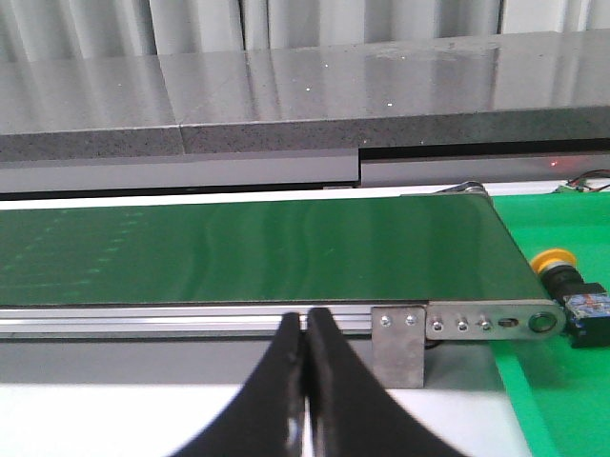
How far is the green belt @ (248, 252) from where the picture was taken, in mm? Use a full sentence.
Seen from the camera, the green belt @ (248, 252) lies at a depth of 355 mm.

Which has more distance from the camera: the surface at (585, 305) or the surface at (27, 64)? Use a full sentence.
Measured from the camera, the farther of the surface at (27, 64) and the surface at (585, 305) is the surface at (27, 64).

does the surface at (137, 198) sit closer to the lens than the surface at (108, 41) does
Yes.

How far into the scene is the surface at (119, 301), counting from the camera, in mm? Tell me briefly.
The surface at (119, 301) is at a depth of 312 mm.

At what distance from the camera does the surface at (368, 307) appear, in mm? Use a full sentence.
The distance from the camera to the surface at (368, 307) is 296 mm.

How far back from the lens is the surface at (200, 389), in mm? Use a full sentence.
The picture puts the surface at (200, 389) at a depth of 332 mm.

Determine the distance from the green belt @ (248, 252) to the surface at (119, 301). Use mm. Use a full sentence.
distance from the green belt @ (248, 252) to the surface at (119, 301) is roughly 95 mm

